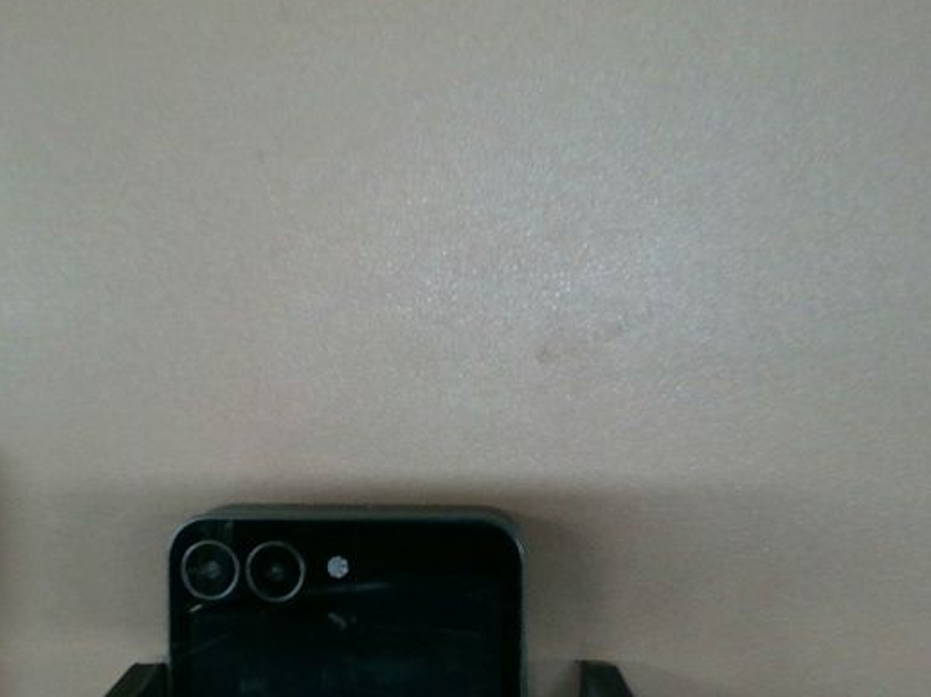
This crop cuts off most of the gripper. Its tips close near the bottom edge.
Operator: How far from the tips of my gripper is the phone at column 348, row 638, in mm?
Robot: 39
